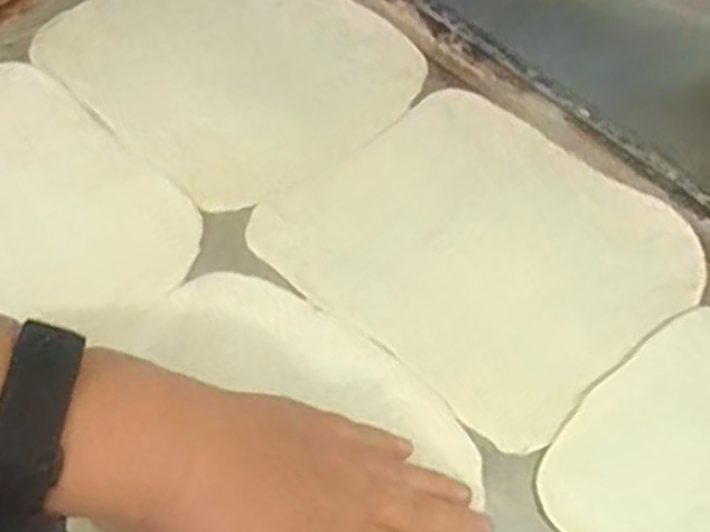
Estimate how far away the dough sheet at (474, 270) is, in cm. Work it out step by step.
Opposite edges: (260, 204), (552, 438)
Real span ~ 20.3 cm
Apparent span = sqrt((552 - 260)**2 + (438 - 204)**2) = 374 px
Focal length ~ 870 px
Distance from the camera = focal length * real span / apparent span = 870 * 20.3 / 374 = 47.2 cm
